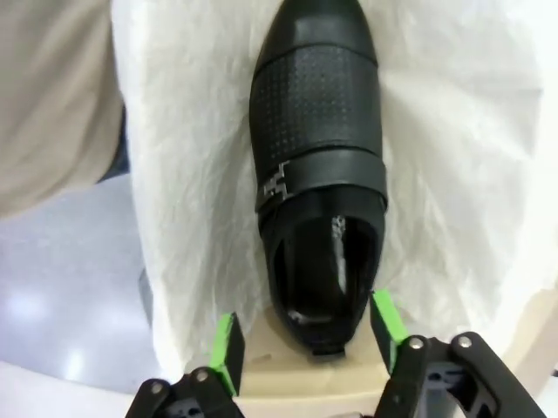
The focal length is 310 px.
In the comparison between the spot at [91, 378] and the spot at [14, 267], the closer to the camera is the spot at [14, 267].
As the crow flies, the spot at [131, 374] to the spot at [91, 378] is 33.1 centimeters.
Looking through the camera, the spot at [139, 399] is about 8.9 centimeters away.
Seen from the camera, the spot at [407, 243] lies at a depth of 20.6 centimeters.
The z-distance from the camera to the spot at [324, 232] is 17.8 centimeters.
In the depth comparison of the spot at [131, 374] and the spot at [17, 227], the closer one is the spot at [17, 227].
The distance separating the spot at [14, 267] and the spot at [139, 399] is roughly 176.1 centimeters.
Straight-line distance, the spot at [17, 227] to the spot at [407, 243]: 165.2 centimeters.
